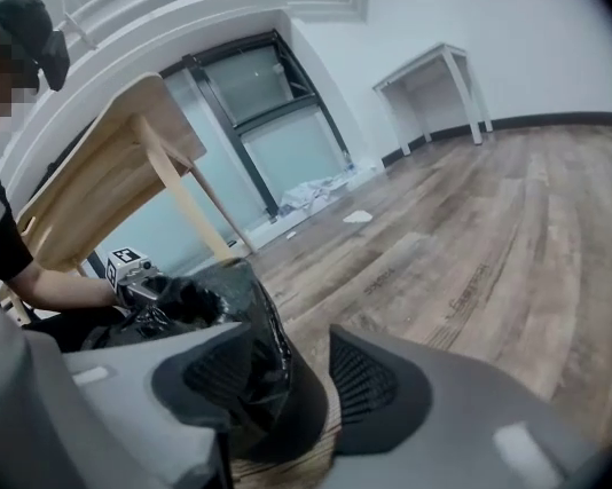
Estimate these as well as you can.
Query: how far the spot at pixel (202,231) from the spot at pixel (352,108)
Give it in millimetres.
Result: approx. 1539 mm
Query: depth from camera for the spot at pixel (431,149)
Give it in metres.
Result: approx. 1.344 m
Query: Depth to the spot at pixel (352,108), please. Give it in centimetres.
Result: approx. 121.8 cm
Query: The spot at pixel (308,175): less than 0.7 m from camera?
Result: no
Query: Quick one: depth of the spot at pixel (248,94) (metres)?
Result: approx. 1.260 m
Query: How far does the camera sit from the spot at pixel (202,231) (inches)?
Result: approx. 16.7 in
